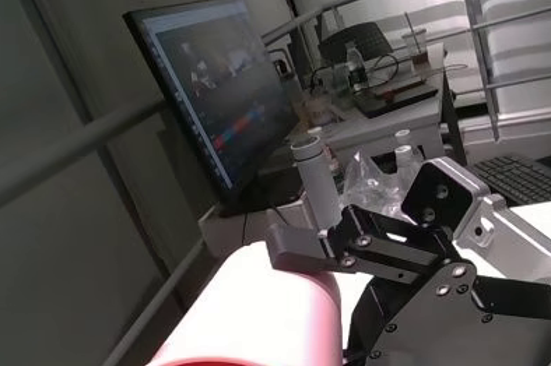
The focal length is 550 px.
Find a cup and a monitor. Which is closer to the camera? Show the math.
Cup: pixel (255, 365), depth ≈ 13.3 cm
Monitor: pixel (213, 84), depth ≈ 110.7 cm
Compare the depths: 13.3 < 110.7
Closer: cup
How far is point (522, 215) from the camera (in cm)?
67.0
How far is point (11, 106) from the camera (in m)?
1.11
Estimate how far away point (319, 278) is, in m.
0.20
